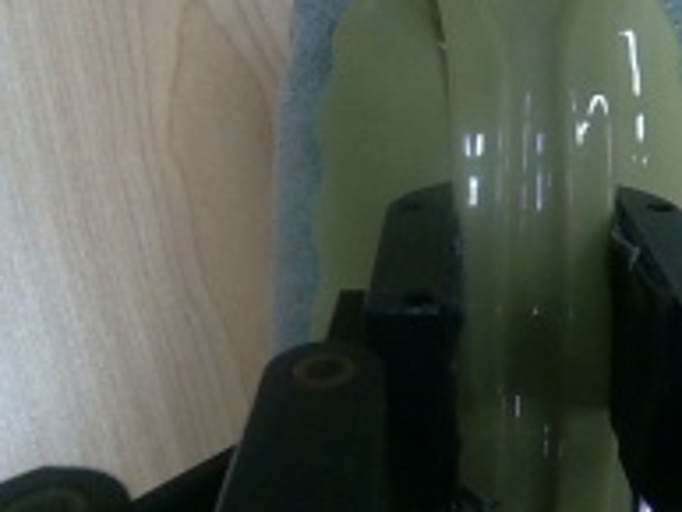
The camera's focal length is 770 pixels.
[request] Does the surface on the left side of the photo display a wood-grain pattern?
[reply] Yes, the surface on the left displays a wood-grain pattern.
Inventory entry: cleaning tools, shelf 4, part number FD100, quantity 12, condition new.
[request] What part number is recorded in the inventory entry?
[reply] FD100
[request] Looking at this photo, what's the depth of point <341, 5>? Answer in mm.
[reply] 112
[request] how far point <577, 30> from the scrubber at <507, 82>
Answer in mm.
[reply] 12
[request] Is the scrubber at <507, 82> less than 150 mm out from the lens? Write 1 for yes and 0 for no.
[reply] 1
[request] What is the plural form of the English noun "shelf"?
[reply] Shelves
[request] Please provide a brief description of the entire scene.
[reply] A glossy green plastic object with a raised, handle-like section and a fibrous blue-grey layer beneath it rests on a pale surface with a wood-grain pattern. Black gripper fingers are positioned on either side of the raised section.
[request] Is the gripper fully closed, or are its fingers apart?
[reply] The gripper is partly open, with its fingers apart on either side of the raised part of an object.
